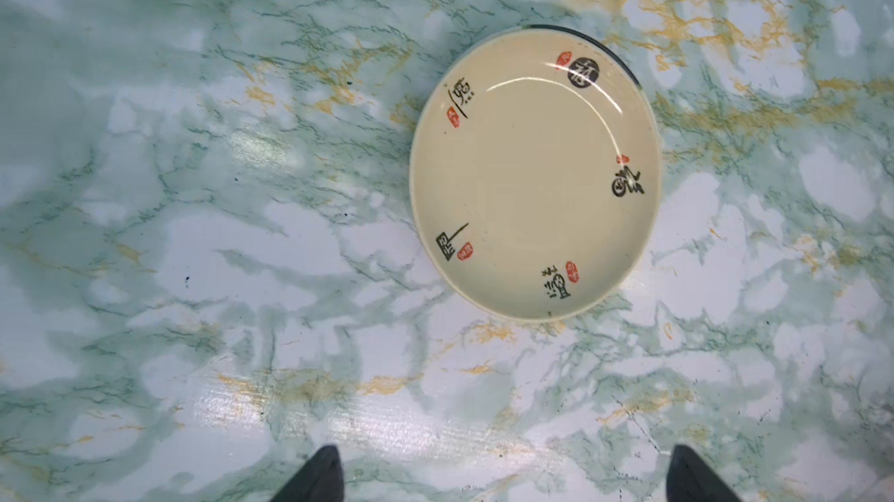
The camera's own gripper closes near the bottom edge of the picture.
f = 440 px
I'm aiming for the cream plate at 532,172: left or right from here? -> Right!
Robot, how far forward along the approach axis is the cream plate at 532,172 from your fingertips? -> Approx. 186 millimetres.
